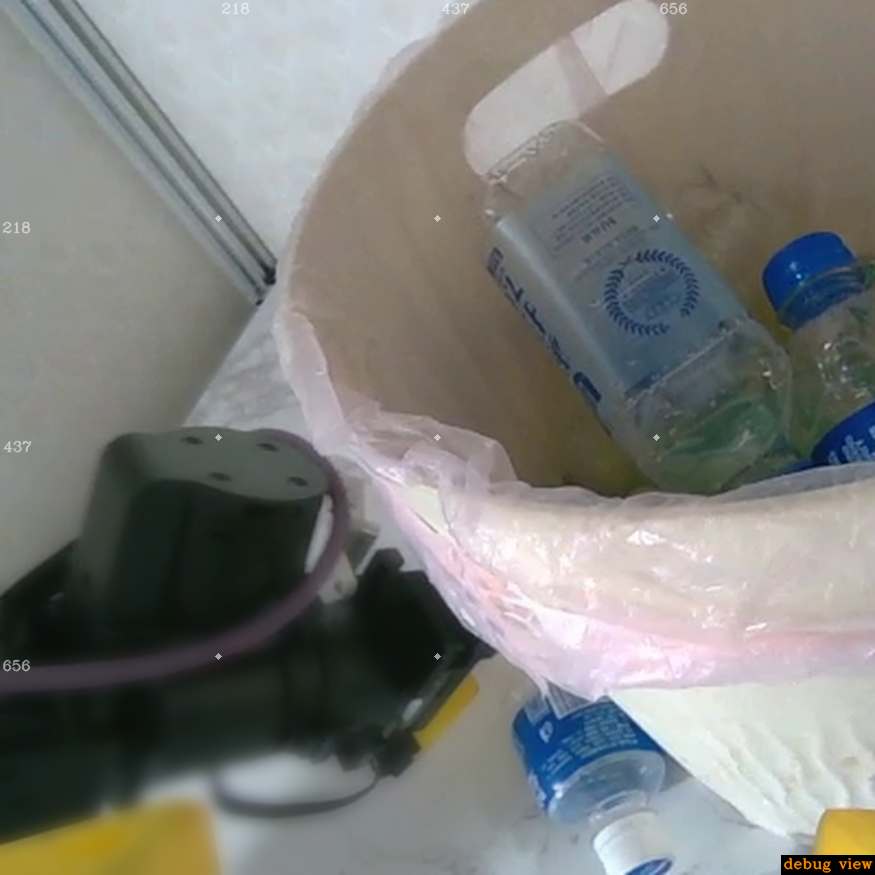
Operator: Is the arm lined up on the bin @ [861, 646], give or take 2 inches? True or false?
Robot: false
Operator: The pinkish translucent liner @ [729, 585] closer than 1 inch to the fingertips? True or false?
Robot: false
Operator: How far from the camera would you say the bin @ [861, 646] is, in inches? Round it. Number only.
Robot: 7
